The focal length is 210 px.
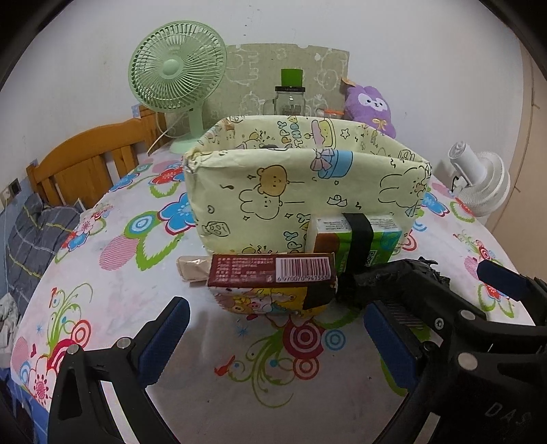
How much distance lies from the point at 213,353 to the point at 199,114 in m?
0.520

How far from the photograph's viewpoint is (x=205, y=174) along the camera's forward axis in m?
0.125

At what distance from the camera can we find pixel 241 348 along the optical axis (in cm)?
12.8

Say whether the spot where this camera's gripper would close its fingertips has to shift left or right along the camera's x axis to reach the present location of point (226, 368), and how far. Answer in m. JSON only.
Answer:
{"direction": "left", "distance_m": 0.032}

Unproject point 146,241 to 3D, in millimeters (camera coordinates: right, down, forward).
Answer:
(-147, 3, 207)

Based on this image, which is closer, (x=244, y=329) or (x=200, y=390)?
(x=200, y=390)

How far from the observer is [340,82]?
18.80 inches

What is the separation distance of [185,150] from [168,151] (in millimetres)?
67

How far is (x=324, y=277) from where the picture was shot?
112mm

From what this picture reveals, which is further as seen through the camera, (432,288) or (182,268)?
(182,268)

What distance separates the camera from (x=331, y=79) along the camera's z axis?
0.473 m

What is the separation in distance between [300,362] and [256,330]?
3.9cm

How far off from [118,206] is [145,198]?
5.2 cm

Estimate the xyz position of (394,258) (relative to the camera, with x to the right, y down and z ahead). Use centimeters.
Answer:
(12.1, 2.0, 19.0)

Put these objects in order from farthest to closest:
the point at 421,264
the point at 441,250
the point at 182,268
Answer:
the point at 441,250, the point at 182,268, the point at 421,264

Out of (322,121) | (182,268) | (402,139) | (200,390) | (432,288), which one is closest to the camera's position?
(432,288)

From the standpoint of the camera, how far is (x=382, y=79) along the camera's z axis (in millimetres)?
454

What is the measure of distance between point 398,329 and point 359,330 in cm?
6.5

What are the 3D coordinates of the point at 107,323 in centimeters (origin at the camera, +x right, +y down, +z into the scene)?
(-14.6, 7.4, 12.8)

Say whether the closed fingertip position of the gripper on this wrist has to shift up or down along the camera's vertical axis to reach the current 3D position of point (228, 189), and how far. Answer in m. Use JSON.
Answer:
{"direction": "up", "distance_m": 0.068}

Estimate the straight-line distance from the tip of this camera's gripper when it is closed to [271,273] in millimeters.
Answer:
23

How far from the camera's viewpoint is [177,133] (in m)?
0.549

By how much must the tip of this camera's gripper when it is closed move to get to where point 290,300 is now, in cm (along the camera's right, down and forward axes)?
(0.9, 0.3, -0.8)

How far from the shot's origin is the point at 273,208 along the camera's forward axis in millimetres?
152

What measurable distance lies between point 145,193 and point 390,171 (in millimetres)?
338

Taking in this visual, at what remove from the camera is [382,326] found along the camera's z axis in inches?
3.40

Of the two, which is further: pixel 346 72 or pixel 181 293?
pixel 346 72
